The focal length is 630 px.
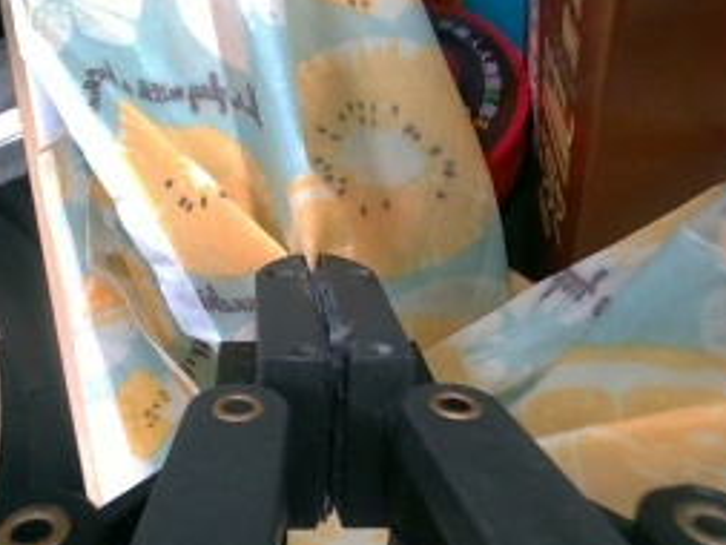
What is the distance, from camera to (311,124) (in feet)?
0.410

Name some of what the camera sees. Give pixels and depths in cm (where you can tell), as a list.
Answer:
- red-rimmed lid (486, 81): 13.8 cm
- bag cloth (271, 162): 10.8 cm
- brown box (701, 76)

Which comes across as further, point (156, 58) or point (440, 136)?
point (440, 136)

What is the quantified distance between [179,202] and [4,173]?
129.4cm

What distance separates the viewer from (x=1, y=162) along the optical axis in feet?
3.929

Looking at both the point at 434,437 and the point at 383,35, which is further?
the point at 383,35

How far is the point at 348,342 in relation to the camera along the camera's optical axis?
0.082 m

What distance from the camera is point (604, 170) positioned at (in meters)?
0.117

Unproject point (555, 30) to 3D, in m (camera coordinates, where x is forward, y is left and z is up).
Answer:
(0.114, -0.033, 0.042)

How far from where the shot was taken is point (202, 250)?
11.3cm

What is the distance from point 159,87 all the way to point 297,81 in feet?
0.088

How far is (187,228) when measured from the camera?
11.3cm

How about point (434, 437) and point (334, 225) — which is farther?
point (334, 225)

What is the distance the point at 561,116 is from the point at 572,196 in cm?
1.6

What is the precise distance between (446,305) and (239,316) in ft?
0.153

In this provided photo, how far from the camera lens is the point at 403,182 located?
132 millimetres

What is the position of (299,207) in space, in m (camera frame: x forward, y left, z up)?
(0.105, 0.011, 0.011)

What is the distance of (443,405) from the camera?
7.6cm
